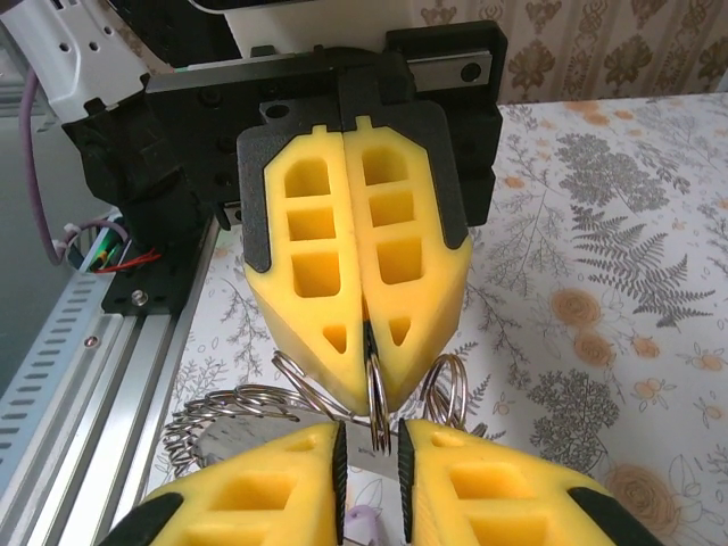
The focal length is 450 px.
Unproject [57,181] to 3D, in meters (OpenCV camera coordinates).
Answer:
(-0.376, -0.111, 0.533)

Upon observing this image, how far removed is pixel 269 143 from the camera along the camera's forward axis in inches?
4.27

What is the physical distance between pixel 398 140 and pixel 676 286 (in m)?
0.372

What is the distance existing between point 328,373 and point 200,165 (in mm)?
79

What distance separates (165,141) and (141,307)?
0.141m

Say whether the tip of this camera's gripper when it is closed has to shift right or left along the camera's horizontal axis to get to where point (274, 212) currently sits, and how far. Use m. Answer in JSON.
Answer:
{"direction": "left", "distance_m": 0.022}

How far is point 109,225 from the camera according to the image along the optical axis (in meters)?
0.469

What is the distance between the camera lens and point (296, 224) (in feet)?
0.342

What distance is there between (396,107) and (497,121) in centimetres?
4.5

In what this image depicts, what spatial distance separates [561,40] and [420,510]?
72.2 cm

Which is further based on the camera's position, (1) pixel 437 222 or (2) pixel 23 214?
(2) pixel 23 214

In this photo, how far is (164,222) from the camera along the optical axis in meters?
0.401

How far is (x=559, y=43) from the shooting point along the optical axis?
62.9 centimetres

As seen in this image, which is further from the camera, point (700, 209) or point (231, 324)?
point (700, 209)

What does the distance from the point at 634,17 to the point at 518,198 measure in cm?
37.2

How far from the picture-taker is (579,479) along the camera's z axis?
65 millimetres

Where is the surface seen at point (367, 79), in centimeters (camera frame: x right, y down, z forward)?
(0.0, -5.0, 11.5)

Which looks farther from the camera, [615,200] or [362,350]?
[615,200]

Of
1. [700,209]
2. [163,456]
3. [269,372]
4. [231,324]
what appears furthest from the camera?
[700,209]

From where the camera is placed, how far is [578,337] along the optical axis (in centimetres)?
34.5

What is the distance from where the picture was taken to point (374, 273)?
0.097 m

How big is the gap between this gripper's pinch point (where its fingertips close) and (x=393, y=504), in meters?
0.206

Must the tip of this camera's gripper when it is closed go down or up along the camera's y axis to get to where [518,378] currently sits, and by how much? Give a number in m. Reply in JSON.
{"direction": "down", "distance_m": 0.042}

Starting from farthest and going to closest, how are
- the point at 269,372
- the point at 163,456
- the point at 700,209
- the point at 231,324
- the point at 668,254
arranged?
the point at 700,209 → the point at 668,254 → the point at 231,324 → the point at 269,372 → the point at 163,456

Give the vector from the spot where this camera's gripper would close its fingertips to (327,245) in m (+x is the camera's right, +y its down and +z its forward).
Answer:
(-0.010, -0.042, 0.006)

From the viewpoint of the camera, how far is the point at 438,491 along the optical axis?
6.2 cm

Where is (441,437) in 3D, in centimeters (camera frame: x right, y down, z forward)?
(1.4, 3.0, 8.1)
